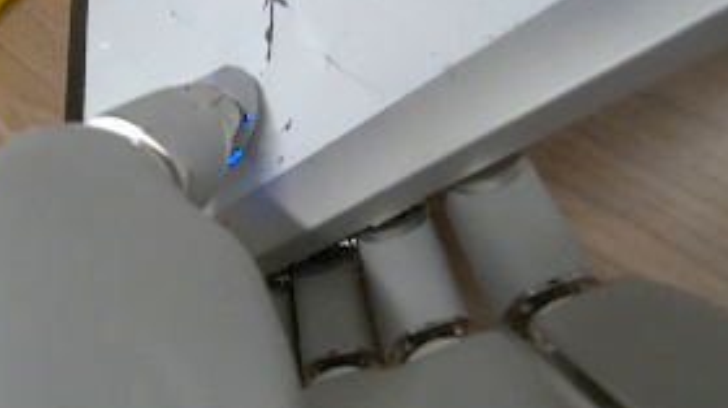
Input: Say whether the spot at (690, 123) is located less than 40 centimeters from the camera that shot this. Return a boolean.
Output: True
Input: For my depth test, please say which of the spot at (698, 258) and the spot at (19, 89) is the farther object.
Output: The spot at (19, 89)
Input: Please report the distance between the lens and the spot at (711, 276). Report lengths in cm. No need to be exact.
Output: 20 centimeters
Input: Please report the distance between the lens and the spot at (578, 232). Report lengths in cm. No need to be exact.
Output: 21 centimeters
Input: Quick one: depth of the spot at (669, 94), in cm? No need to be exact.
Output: 20 centimeters
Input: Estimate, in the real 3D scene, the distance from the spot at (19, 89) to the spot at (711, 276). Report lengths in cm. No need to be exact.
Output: 35 centimeters
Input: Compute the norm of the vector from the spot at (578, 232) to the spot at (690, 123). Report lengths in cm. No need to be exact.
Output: 4 centimeters
